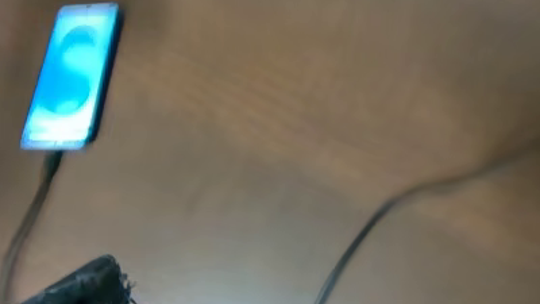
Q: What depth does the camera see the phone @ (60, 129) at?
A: around 0.433 m
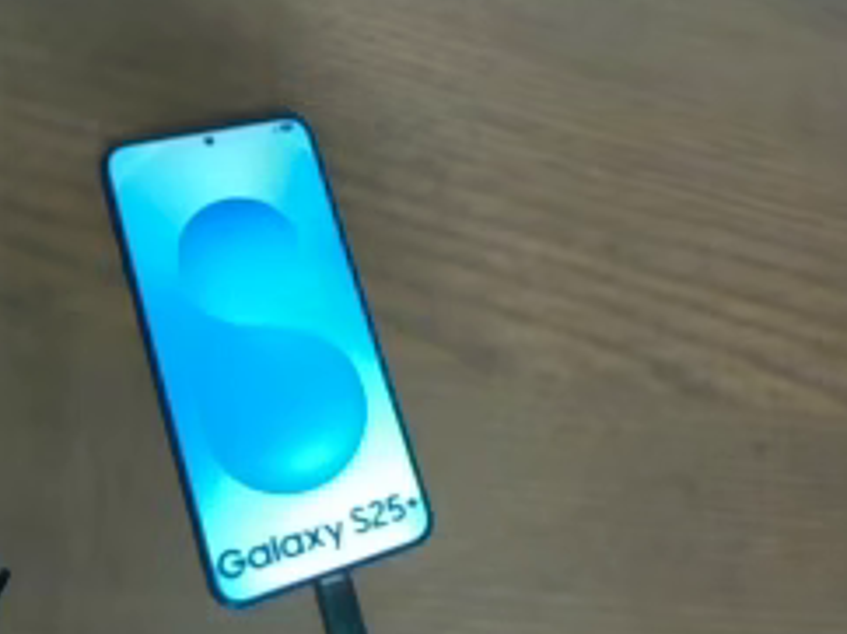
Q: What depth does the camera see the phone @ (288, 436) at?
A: around 0.368 m
